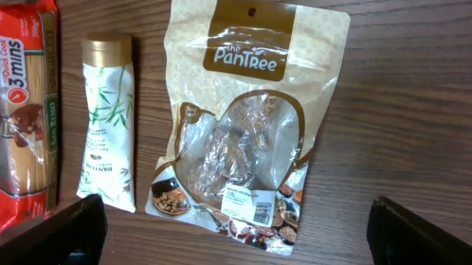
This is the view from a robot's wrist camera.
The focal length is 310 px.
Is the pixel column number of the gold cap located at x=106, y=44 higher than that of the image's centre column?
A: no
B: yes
A
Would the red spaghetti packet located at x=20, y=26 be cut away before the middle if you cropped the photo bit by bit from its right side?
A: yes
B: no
B
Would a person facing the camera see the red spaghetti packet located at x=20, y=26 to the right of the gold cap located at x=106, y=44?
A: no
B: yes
B
